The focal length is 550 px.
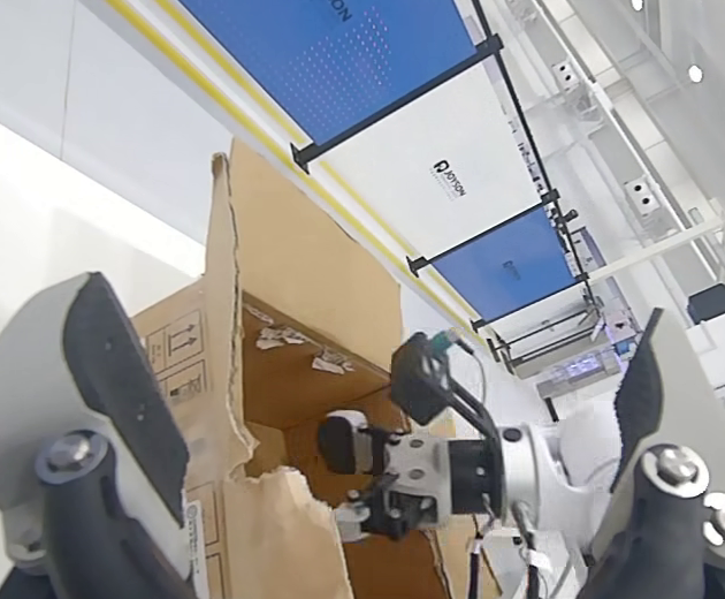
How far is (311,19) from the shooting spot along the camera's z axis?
2.28 meters

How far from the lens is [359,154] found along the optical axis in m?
3.02

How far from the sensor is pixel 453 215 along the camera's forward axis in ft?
12.07

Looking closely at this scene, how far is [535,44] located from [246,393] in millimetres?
8755

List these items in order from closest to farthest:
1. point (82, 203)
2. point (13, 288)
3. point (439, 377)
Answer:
point (439, 377)
point (13, 288)
point (82, 203)

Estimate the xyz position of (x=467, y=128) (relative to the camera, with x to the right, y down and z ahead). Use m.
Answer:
(0.583, -0.941, 2.987)

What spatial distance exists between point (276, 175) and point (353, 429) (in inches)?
8.99

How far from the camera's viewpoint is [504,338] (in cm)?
583.9

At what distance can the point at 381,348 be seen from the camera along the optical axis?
59.4 cm

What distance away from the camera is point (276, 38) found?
2.33m

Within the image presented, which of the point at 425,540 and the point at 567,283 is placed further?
the point at 567,283

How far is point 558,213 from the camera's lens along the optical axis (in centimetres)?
386.1

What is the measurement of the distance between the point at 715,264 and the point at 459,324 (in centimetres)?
492.7

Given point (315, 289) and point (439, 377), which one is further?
point (315, 289)

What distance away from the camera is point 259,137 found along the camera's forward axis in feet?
8.51

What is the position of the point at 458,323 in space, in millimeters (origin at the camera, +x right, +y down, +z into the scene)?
(851, 205, 4801)

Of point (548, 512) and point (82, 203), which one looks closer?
point (548, 512)

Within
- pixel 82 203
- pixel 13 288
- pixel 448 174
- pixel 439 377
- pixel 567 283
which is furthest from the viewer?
pixel 567 283

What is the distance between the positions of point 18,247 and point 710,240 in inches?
349.19

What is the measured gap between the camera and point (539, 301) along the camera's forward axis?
532.4 cm

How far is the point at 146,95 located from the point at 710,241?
8.01 m

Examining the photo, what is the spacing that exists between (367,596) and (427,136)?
8.953ft

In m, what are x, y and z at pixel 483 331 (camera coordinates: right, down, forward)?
(1.228, 0.316, 5.492)
